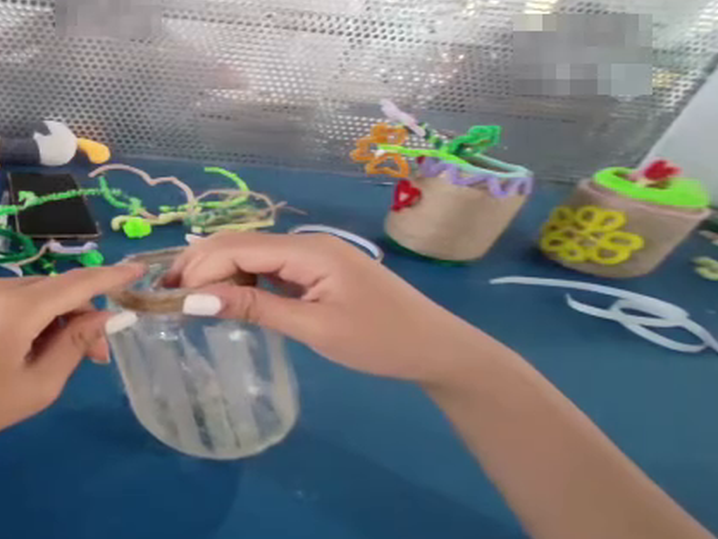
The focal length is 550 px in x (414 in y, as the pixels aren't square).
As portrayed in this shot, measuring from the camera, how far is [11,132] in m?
0.63

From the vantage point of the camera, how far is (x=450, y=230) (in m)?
0.60

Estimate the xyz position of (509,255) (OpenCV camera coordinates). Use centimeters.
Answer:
(14.1, -2.6, 71.7)

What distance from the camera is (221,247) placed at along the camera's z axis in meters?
0.25

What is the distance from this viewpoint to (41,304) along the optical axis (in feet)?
0.62

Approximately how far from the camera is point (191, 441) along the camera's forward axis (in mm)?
275

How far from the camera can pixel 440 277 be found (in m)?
0.62

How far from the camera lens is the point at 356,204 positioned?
762mm

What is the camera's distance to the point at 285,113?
0.87 m

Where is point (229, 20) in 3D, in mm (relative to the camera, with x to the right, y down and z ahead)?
(-176, -570, 913)

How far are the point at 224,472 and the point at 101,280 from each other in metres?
0.15

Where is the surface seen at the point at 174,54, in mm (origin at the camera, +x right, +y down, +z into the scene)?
(-263, -475, 865)

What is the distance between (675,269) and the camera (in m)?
0.82
